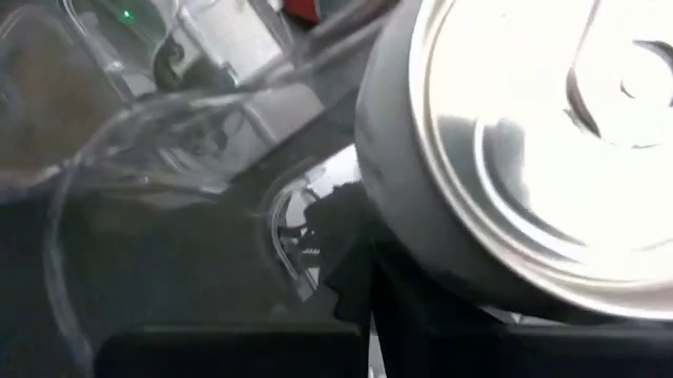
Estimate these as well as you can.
Q1. Which one is more in the foreground, the surface at (103,135) or the surface at (494,35)? Return JSON.
A1. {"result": "surface at (494,35)"}

Q2. farther from camera: the surface at (614,343) or the surface at (490,63)? Return JSON.
A2. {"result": "surface at (490,63)"}

Q3. How far away from the viewer does the surface at (383,336) sit, in cm? Return JSON.
A3. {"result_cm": 8.6}

Q4. Looking at this photo, what's the depth of the surface at (442,113), in cm? Return JSON.
A4. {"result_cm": 7.4}

Q5. Give me the range from the camera to the surface at (453,296). In cm, please. Return JSON.
A5. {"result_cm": 6.8}

